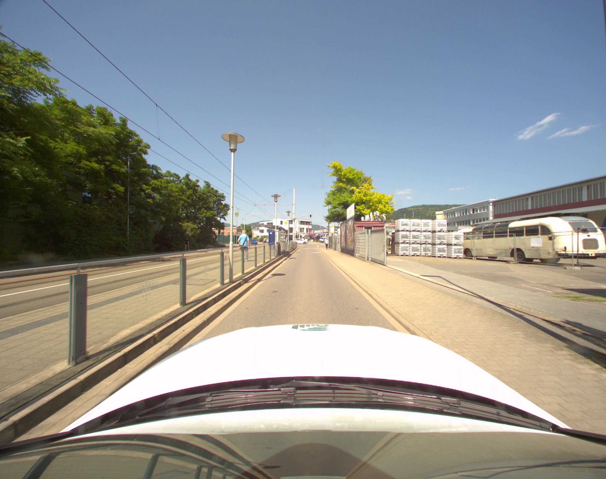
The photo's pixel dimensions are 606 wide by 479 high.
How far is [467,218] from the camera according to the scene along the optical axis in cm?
7076

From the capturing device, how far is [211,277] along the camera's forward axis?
7.75 meters

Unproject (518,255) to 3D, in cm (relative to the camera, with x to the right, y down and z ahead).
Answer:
(1443, 119, 1550)

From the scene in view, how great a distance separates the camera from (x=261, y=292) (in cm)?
684

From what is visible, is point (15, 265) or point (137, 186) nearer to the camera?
point (15, 265)

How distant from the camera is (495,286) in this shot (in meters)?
7.31

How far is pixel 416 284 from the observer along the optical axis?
7.14m

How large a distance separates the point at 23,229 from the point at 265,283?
23.8m

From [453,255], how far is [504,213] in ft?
87.2

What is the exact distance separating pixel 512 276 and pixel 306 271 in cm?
874

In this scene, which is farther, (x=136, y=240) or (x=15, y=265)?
(x=136, y=240)

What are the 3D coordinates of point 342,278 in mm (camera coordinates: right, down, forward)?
(1391, 1559, 8868)

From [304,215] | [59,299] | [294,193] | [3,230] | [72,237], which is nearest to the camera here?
[59,299]

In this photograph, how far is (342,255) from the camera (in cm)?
2065

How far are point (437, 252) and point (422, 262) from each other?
7.65 metres

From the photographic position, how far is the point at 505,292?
6.46m

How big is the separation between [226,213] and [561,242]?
40266 mm

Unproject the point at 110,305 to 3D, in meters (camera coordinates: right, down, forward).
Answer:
(-3.74, 1.27, 4.32)

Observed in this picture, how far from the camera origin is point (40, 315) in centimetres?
373

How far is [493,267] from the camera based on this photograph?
1185 cm

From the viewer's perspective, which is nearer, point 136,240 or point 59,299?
point 59,299

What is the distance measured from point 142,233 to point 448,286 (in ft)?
85.9

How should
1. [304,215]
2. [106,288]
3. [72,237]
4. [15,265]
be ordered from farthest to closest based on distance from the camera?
[304,215]
[72,237]
[15,265]
[106,288]
